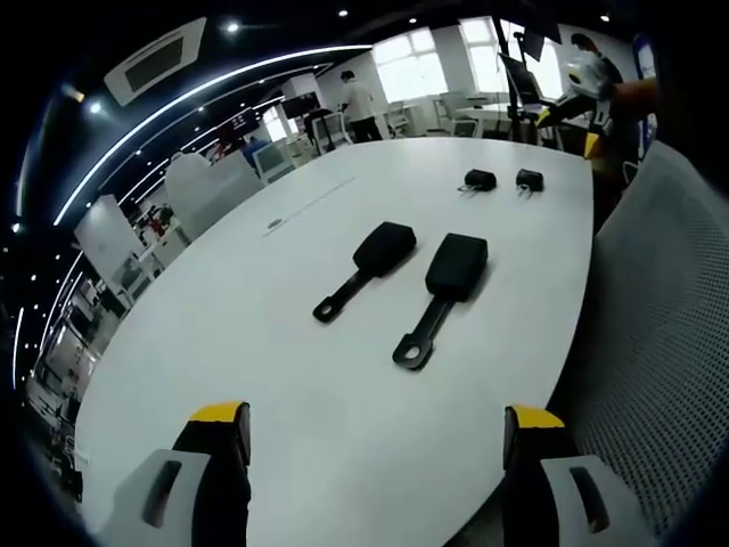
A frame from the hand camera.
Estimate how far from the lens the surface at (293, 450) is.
About 17.0 cm.
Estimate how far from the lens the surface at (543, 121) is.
About 25.7 cm.
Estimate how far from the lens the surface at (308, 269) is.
About 35.1 cm.
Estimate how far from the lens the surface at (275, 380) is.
About 22.8 cm.
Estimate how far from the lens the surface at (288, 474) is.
About 15.4 cm.
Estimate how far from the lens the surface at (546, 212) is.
About 29.2 cm.
